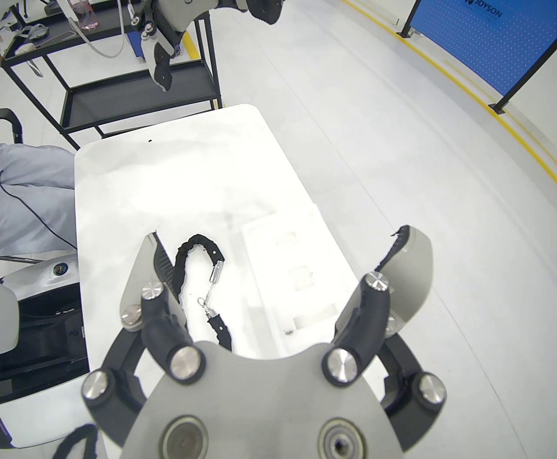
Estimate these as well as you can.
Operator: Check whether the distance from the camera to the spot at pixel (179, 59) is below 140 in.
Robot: Yep.
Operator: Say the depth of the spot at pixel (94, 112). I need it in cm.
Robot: About 93.0 cm.
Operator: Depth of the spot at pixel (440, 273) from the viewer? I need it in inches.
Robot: About 43.3 in.
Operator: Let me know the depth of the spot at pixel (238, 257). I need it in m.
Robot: About 0.496 m.
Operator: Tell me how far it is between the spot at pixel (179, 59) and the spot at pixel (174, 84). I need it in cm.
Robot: About 102.8 cm.
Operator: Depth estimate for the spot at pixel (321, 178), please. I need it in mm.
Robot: About 1293 mm.
